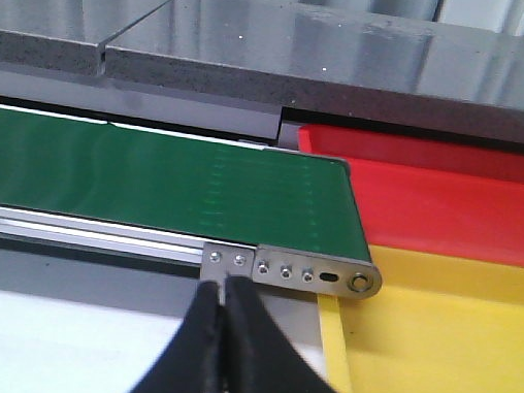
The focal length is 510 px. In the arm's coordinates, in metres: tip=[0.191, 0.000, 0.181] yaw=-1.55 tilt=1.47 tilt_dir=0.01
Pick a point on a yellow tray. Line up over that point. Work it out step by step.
Yellow tray: pixel (471, 358)
Going straight down, the gripper lands: below the picture
Gap right in the picture: about 0.187 m
Gap up in the picture: about 0.170 m
Picture right, in the arm's axes = (cos(yaw), sin(yaw)) = (cos(-1.55), sin(-1.55)) = (0.021, -1.000)
Picture up, in the arm's axes = (-sin(yaw), cos(yaw)) = (1.000, 0.021)
Move = gap right * picture right + gap up * picture up = 0.187 * (0.021, -1.000) + 0.170 * (1.000, 0.021) = (0.174, -0.183) m
Target = tip + move = (0.191, 0.000) + (0.174, -0.183) = (0.365, -0.183) m
Length of the move = sqrt(0.174^2 + (-0.183)^2) = 0.253 m
Already lined up (within 0.02 m)? 0.253 >= 0.02, so no
